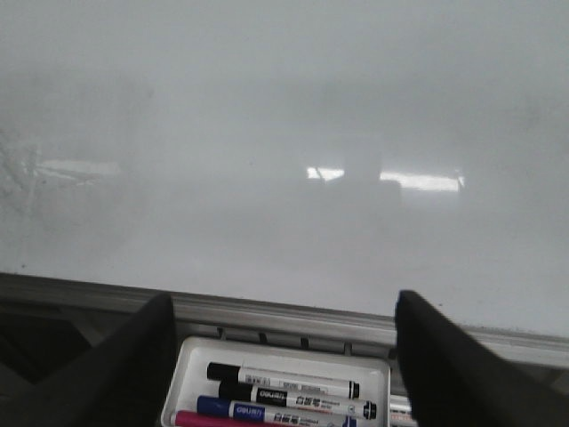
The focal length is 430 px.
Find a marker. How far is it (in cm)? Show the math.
Location: (218, 371)
Opposite edges: (207, 370), (358, 390)
Apparent span = sqrt((358 - 207)^2 + (390 - 370)^2) = 152 px
Actual span ≈ 14.3 cm
Depth = focal length * actual span / apparent span = 430 * 14.3 / 152 = 40.5 cm
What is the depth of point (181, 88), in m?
0.278
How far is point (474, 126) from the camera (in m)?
0.254
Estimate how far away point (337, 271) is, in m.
0.277
